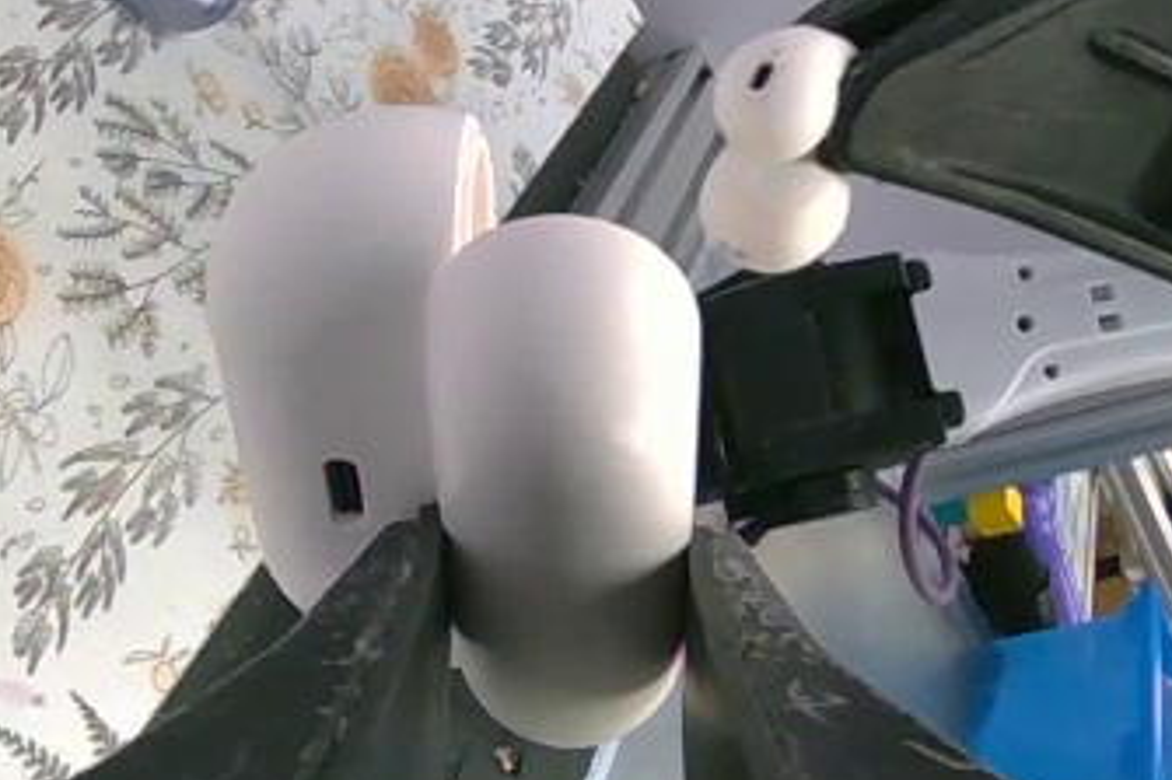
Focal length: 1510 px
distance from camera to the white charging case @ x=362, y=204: 12.9 centimeters.
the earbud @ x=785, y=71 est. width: 1.4 centimeters.
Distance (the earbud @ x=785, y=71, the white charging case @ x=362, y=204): 5.6 centimeters.
